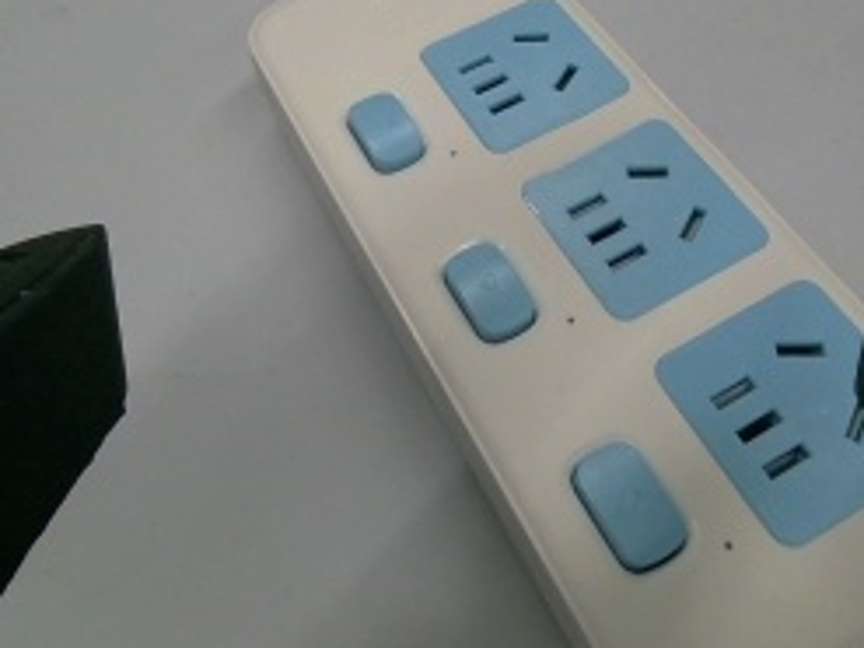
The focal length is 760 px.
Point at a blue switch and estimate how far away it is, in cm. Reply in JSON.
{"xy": [386, 127], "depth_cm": 15.5}
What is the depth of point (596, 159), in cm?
14.9
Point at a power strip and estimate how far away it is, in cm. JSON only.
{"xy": [627, 320], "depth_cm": 13.1}
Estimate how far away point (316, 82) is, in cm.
16.6
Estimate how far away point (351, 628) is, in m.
0.14
